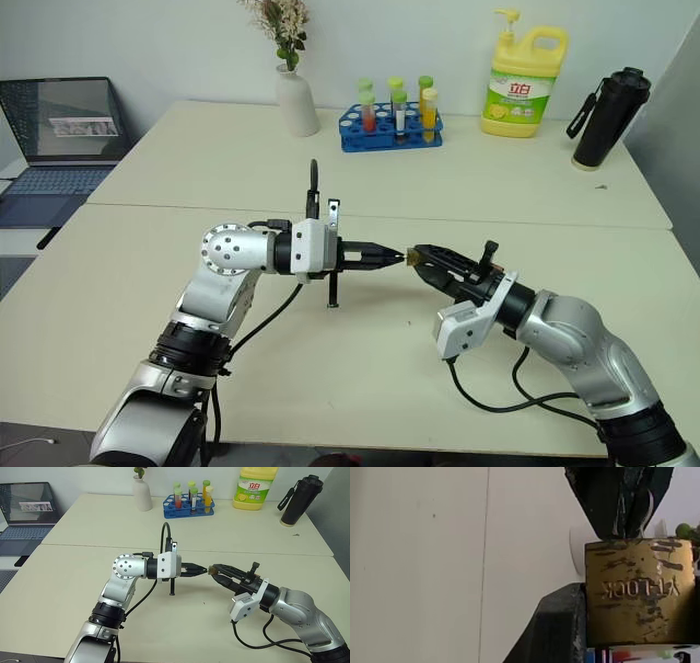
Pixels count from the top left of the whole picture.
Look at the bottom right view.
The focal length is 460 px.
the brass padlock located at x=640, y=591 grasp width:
0.9 inches.
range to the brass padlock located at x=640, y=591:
3.8 inches.
